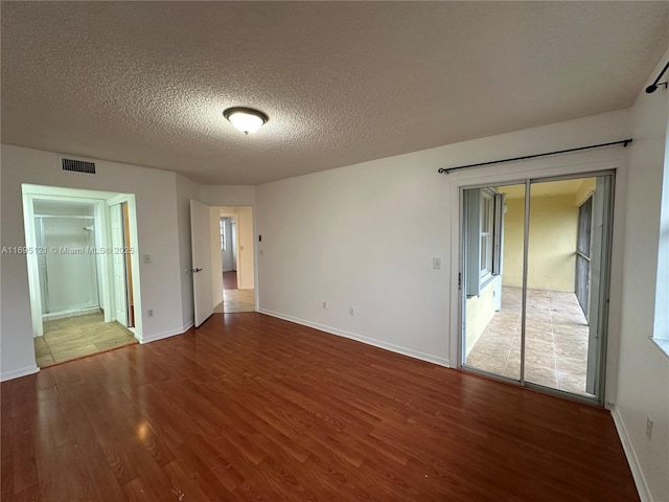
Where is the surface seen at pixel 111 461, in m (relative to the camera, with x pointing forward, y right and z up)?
(1.78, -1.47, -1.38)

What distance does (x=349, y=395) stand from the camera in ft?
8.21

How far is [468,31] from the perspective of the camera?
1302mm

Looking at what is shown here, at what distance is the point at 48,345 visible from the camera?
3.72 metres

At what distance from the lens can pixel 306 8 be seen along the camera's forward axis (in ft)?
3.80

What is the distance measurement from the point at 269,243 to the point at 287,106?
10.8 ft

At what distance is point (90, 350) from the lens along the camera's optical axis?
356 cm

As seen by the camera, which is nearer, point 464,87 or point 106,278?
point 464,87

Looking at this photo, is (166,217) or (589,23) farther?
(166,217)

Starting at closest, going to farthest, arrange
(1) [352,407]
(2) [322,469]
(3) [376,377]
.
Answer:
1. (2) [322,469]
2. (1) [352,407]
3. (3) [376,377]

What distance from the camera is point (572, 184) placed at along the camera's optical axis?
96.5 inches

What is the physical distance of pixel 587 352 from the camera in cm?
244

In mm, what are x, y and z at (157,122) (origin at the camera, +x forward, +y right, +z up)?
(2289, -1498, 1083)

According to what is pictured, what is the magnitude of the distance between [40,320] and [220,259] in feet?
9.43

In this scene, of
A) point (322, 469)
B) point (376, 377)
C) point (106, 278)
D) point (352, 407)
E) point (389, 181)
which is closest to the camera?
point (322, 469)

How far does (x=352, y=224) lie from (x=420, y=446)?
8.55 ft

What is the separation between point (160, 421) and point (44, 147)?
120 inches

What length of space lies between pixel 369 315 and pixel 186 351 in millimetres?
2419

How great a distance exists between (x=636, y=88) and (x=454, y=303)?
84.4 inches

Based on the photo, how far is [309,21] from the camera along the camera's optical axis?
1228 mm

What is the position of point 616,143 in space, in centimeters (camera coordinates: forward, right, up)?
(210, 219, 83)

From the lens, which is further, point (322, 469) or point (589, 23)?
point (322, 469)

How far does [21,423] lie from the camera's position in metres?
2.15
